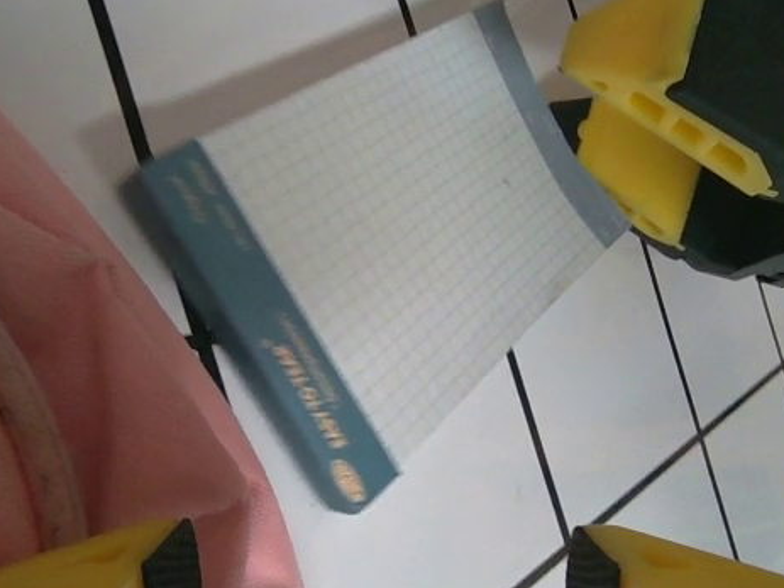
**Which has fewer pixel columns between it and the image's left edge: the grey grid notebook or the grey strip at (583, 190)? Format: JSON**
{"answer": "the grey grid notebook"}

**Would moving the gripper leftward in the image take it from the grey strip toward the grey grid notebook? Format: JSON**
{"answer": "yes"}

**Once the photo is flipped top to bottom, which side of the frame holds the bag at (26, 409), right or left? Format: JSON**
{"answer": "left"}

